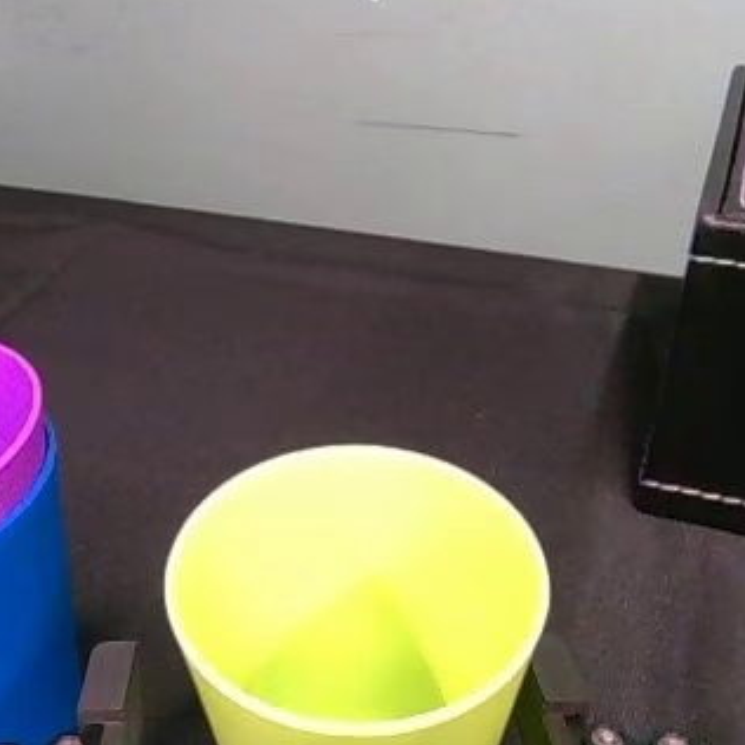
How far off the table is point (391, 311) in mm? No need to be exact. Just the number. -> 0
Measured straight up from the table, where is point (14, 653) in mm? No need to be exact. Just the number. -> 47
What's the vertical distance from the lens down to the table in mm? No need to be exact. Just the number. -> 198
